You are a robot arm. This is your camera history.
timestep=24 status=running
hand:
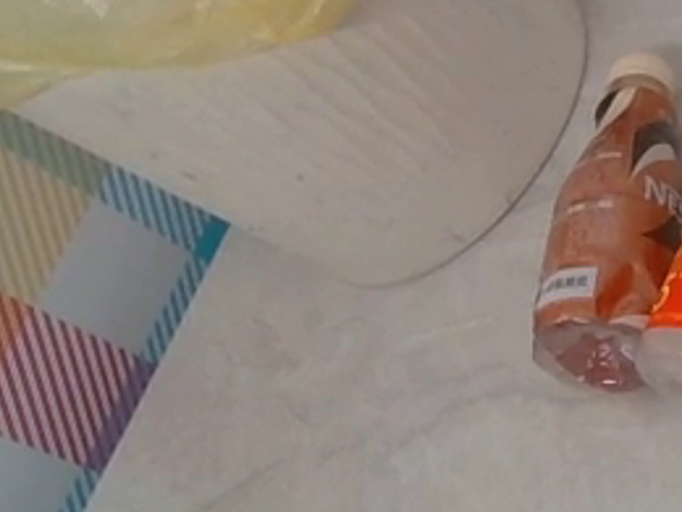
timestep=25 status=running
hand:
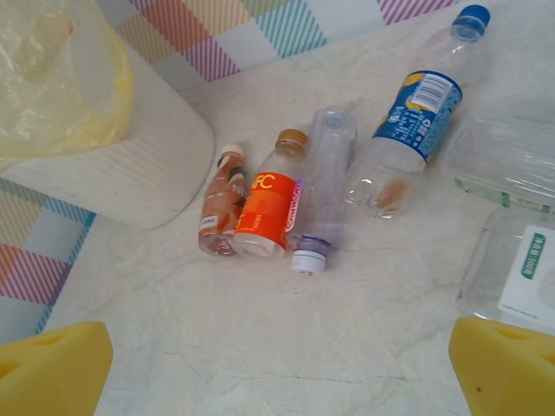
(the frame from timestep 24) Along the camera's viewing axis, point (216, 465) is 63 cm out.
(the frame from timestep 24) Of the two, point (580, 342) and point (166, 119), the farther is point (166, 119).
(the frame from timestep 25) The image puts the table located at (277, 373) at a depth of 33 cm.
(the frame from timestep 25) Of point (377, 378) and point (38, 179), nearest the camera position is point (377, 378).
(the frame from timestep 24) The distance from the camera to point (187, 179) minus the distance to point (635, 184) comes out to 10 cm.
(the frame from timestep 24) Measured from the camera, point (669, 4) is 51 cm away.
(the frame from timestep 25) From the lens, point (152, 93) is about 44 cm away.
